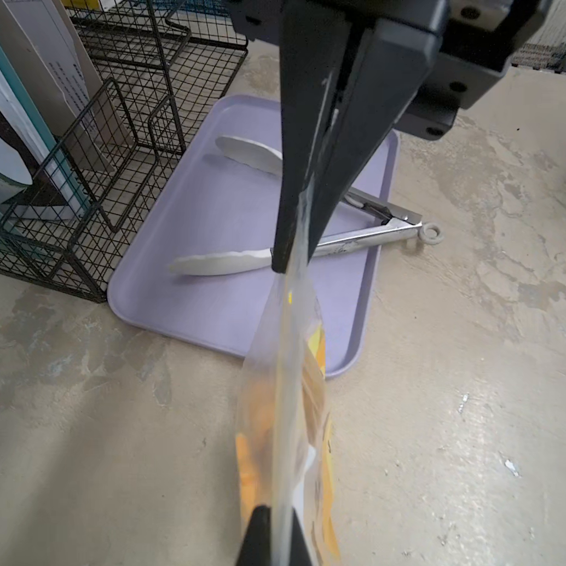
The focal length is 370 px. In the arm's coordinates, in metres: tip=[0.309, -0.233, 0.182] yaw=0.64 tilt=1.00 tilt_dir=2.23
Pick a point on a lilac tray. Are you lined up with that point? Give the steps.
Lilac tray: pixel (214, 211)
Where the gripper would land if lowered vertically: (291, 541)
Gap right in the picture ~ -0.072 m
Gap up in the picture ~ 0.270 m
Picture right, in the arm's axes = (cos(yaw), sin(yaw)) = (cos(0.64), sin(0.64)) = (0.802, 0.597)
Picture up, in the arm's axes = (-sin(yaw), cos(yaw)) = (-0.597, 0.802)
Move = gap right * picture right + gap up * picture up = -0.072 * (0.802, 0.597) + 0.270 * (-0.597, 0.802) = (-0.219, 0.174) m
Goal = tip + move = (0.309, -0.233) + (-0.219, 0.174) = (0.090, -0.059) m
Length of the move = sqrt((-0.219)**2 + 0.174**2) = 0.280 m
Lined up (within 0.02 m)? 0.280 >= 0.02, so no
